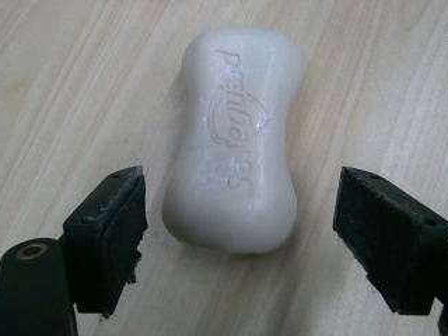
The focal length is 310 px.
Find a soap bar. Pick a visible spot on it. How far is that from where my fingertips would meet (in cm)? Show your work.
Where the fingertips would meet: at (240, 188), depth ≈ 11.4 cm
Soap bar: at (230, 203), depth ≈ 10.5 cm
Forward = object depth - fingertip depth = 10.5 - 11.4 = -0.9 cm
Right of the fingertips ≈ -0.4 cm
Down from the fingertips ≈ 0.5 cm
Total distance = sqrt(forward^2 + right^2 + down^2) = sqrt((-0.9)^2 + (-0.4)^2 + 0.5^2) = 1.1 cm
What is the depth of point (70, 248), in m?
0.068
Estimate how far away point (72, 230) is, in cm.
6.7
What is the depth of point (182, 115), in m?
0.148
